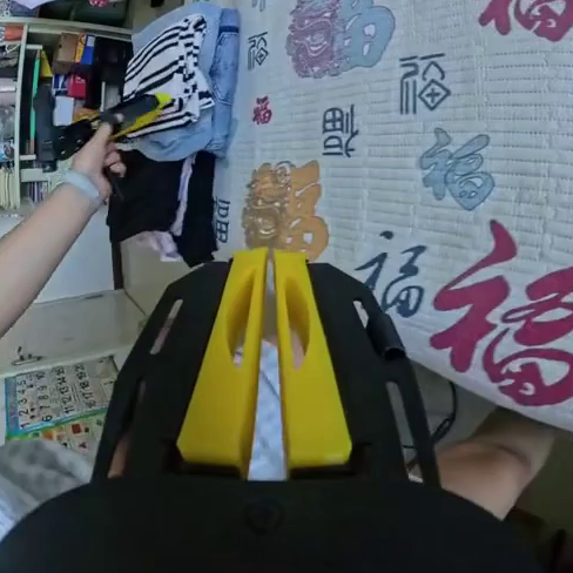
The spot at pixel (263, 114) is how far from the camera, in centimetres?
46.9 cm
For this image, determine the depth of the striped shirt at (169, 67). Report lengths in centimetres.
44.4 cm
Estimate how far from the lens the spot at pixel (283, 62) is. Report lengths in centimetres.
41.6 cm
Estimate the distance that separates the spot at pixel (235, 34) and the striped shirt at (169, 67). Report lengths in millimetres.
133 mm
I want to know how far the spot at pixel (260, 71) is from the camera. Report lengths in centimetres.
45.4 cm
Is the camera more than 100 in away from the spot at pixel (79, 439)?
no
